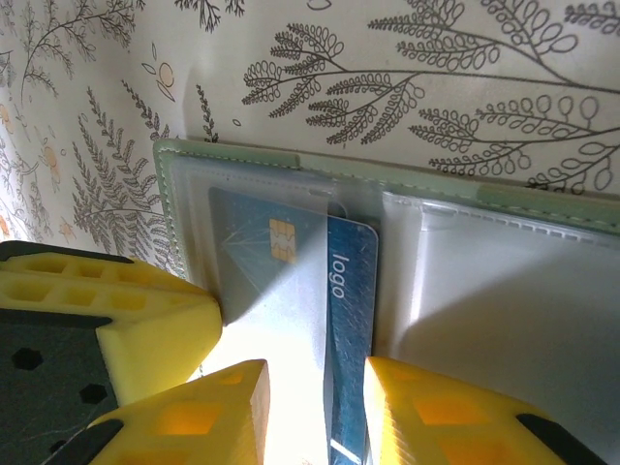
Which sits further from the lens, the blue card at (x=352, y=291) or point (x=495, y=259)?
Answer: blue card at (x=352, y=291)
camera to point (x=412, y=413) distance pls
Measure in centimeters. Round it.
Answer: 6
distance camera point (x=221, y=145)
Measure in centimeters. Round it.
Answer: 11
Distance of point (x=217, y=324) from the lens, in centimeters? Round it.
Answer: 13
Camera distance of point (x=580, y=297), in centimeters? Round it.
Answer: 7
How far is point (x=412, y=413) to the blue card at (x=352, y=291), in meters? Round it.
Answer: 0.04
